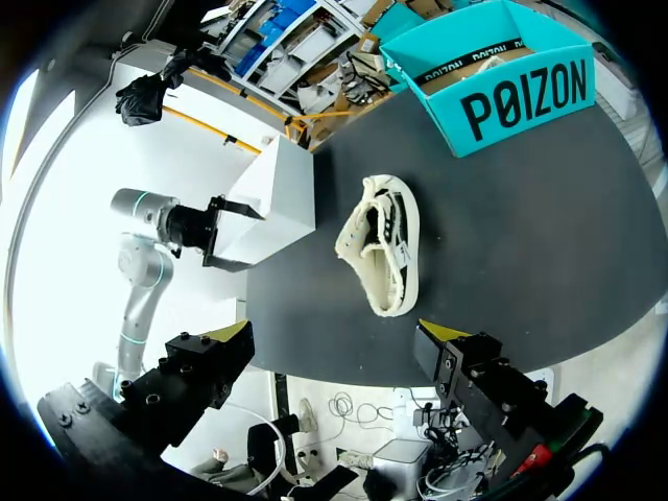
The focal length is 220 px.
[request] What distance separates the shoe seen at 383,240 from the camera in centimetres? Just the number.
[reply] 31.1
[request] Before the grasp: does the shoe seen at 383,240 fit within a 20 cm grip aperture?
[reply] Yep.
